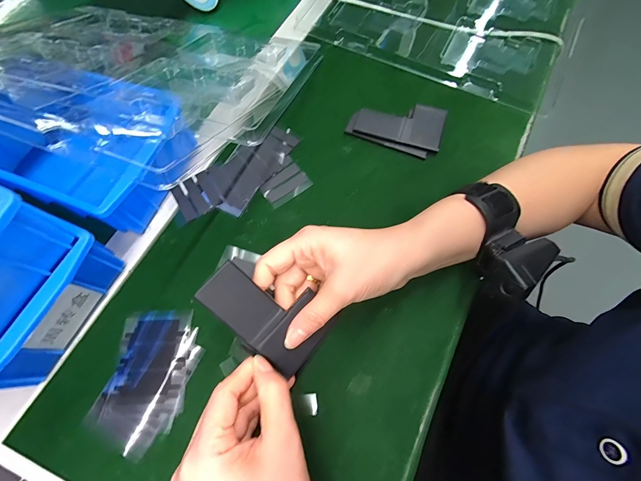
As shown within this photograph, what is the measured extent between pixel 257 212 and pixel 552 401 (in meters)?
0.284

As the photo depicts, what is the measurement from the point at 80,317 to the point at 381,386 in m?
0.268

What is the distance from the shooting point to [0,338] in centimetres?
22.2

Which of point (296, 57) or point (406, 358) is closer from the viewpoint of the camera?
point (406, 358)

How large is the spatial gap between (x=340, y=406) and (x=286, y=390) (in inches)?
2.83

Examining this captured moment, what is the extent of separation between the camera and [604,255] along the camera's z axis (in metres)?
0.313

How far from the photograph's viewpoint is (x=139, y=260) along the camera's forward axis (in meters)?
0.311

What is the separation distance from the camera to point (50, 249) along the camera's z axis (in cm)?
23.1

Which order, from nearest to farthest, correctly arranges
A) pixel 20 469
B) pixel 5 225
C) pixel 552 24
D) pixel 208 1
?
pixel 5 225, pixel 20 469, pixel 208 1, pixel 552 24

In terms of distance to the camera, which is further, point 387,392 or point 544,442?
point 387,392

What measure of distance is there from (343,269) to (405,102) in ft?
0.956

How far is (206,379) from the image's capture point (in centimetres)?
27.6

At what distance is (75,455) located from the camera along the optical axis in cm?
25.1

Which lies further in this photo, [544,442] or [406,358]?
[406,358]

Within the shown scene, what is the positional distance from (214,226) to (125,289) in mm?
102

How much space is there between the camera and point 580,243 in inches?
12.69

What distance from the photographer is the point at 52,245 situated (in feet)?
0.756

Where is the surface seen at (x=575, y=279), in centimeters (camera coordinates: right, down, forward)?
(28.6, 4.4, 35.2)

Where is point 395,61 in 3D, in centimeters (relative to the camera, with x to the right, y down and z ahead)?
(9.6, -22.8, 40.0)

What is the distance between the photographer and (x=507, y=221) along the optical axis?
24.6 cm

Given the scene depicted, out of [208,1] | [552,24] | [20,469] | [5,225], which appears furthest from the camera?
[552,24]

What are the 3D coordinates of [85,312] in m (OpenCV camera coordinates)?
(-0.209, 0.064, 0.279)

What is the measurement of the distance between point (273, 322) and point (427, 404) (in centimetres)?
14.4
